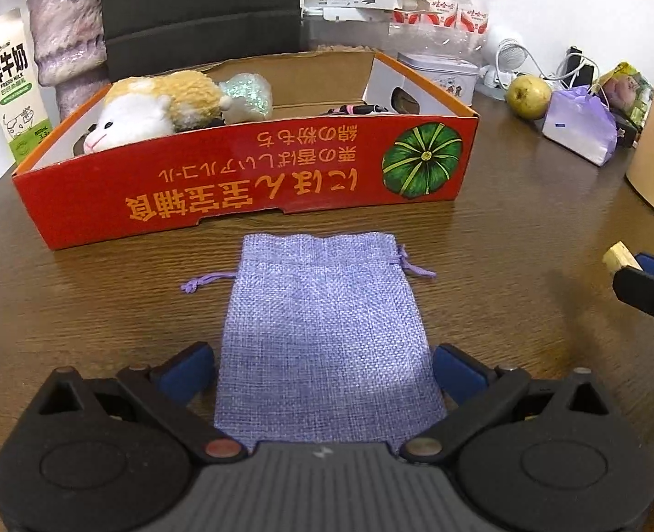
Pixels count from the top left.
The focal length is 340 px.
Input: Check: pixel (x=331, y=65) nearer than 30 cm to camera? Answer yes or no.
Output: No
Input: Say the depth of pixel (x=368, y=245). No need to be exact.
Output: Approximately 20 cm
Input: Is it the case that pixel (x=480, y=515) is closer to the camera than pixel (x=375, y=140)? Answer yes or no.
Output: Yes
Input: What depth does the camera see pixel (x=538, y=115) at? No need to be exact.
Output: Approximately 38 cm
